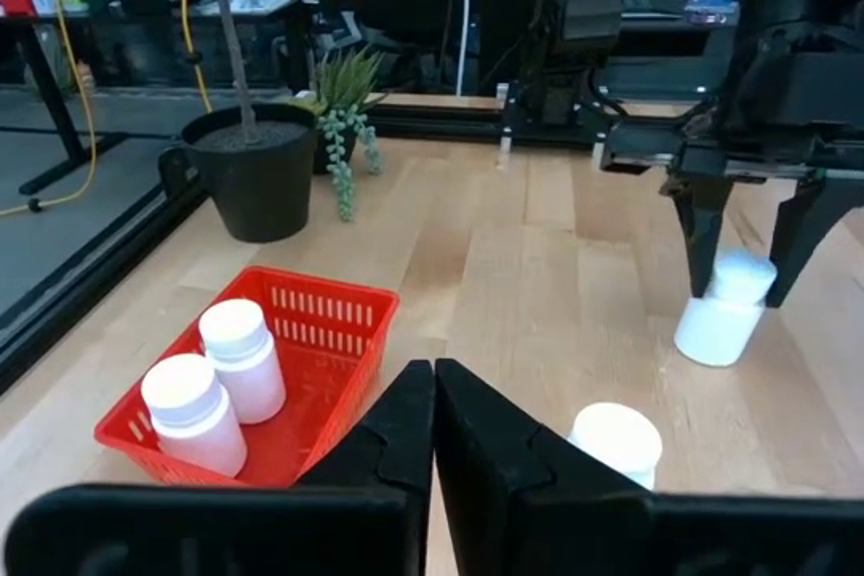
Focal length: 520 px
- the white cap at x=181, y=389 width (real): 3.4 centimetres.
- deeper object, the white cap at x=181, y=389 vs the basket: The basket.
